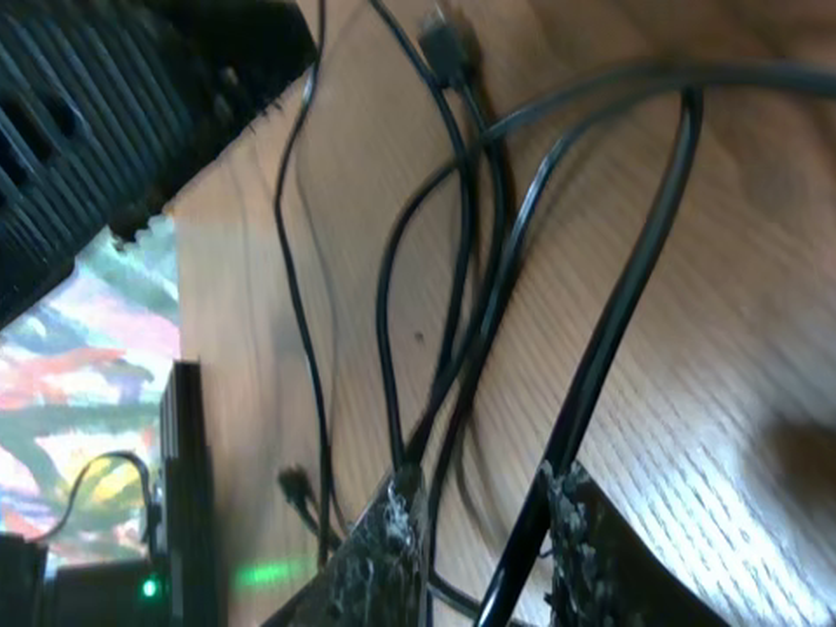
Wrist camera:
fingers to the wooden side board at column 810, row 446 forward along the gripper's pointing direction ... 1 cm.
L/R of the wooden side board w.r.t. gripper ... Right.
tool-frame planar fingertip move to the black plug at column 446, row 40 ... Left 1 cm / up 8 cm.
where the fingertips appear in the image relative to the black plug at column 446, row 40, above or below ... Below.
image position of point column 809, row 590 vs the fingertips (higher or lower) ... Lower.
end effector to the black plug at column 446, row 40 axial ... 17 cm.
